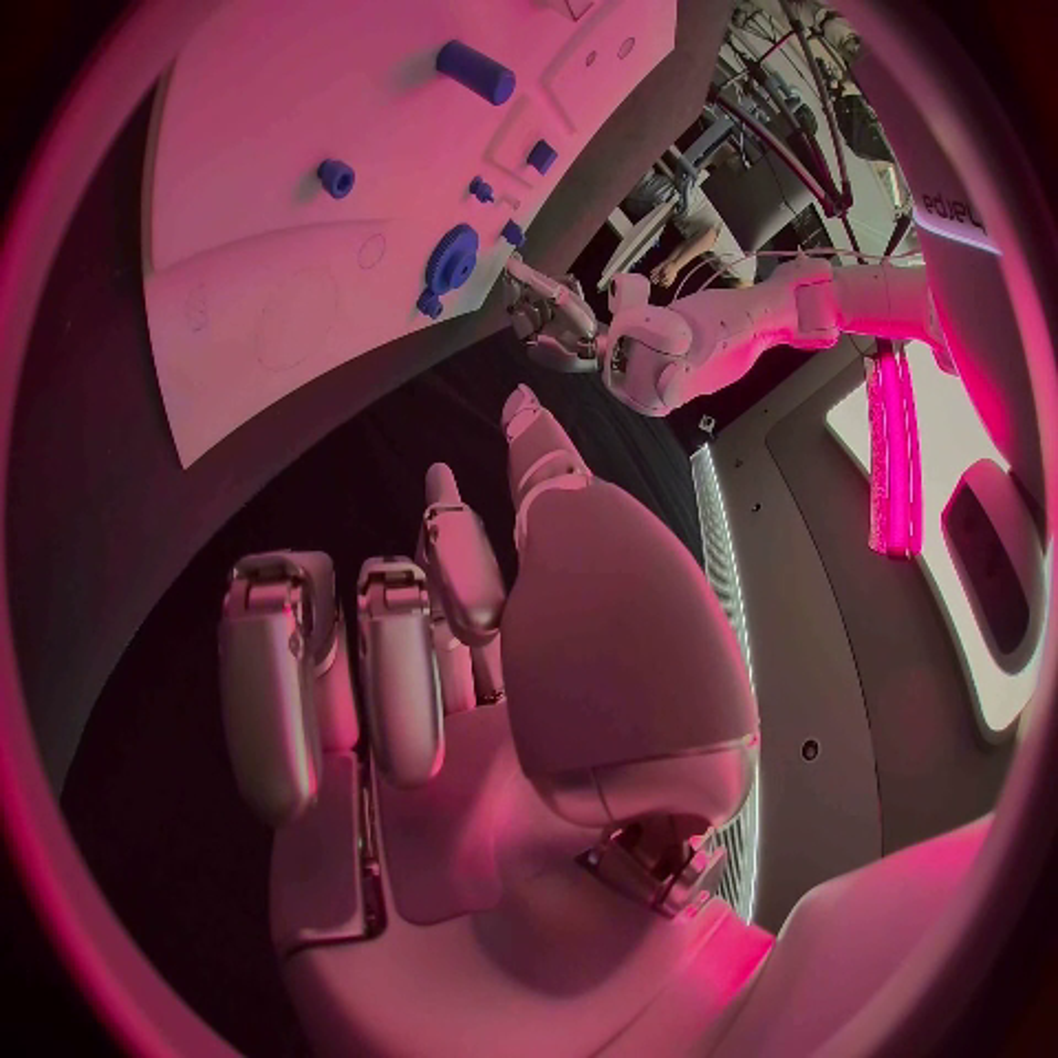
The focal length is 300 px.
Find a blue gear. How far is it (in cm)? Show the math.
Position in the image: (452, 258)
Edges: (433, 289), (473, 230)
Apparent span = √((473 - 433)² + (289 - 230)²) = 71 px
Actual span ≈ 5.7 cm
Depth = focal length × actual span / apparent span = 300 × 5.7 / 71 = 24.1 cm
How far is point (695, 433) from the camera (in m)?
2.444
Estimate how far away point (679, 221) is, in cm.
124.5
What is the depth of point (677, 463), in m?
2.303
